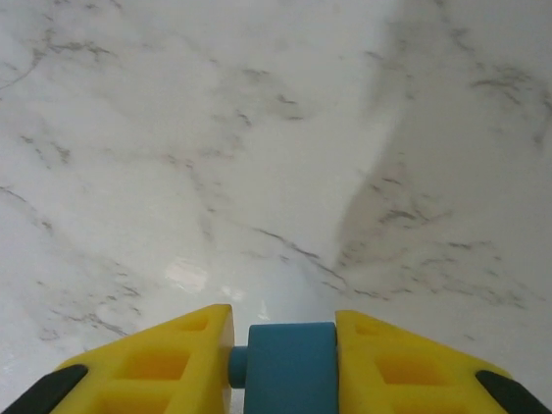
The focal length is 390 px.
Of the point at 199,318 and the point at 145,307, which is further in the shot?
the point at 145,307

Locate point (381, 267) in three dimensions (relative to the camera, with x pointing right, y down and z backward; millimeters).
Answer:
(31, 18, -113)

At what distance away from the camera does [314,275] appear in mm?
115

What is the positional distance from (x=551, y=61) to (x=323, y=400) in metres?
0.098

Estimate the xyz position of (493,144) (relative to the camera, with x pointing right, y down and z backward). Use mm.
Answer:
(58, -17, -101)

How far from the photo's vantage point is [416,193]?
0.106 m

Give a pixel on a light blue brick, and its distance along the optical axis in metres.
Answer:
[292, 383], 0.079 metres

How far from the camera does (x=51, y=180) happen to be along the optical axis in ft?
0.367

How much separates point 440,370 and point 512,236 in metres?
0.061

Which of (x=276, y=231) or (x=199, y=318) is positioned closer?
(x=199, y=318)

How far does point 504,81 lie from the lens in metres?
0.097

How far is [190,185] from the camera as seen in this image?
0.110m

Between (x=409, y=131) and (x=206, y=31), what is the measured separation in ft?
0.193

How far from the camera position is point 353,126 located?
0.335ft

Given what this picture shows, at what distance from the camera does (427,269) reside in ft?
0.368

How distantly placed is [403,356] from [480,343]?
0.212ft

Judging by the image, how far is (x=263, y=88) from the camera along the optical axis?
0.332 feet
